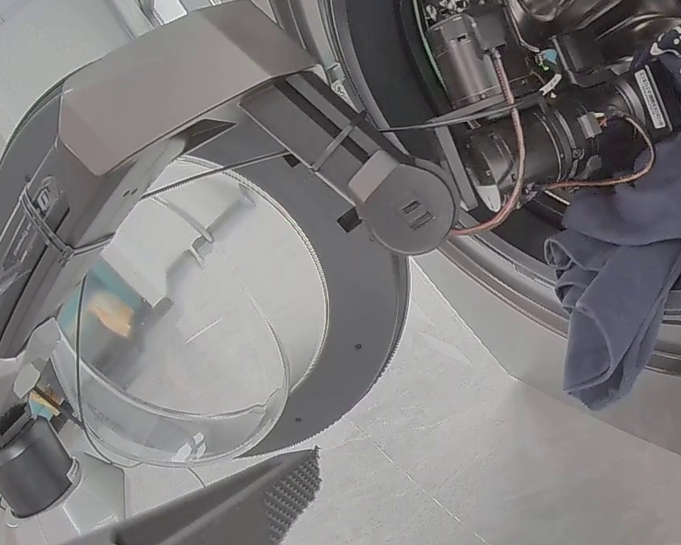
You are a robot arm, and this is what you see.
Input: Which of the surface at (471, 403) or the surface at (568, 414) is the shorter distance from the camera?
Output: The surface at (568, 414)
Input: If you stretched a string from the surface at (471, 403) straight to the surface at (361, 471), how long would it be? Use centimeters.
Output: Roughly 24.8cm
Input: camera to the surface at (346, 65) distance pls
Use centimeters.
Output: Roughly 28.9cm
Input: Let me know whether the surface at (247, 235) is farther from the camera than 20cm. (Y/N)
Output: Y
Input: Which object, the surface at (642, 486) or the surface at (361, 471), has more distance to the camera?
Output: The surface at (361, 471)
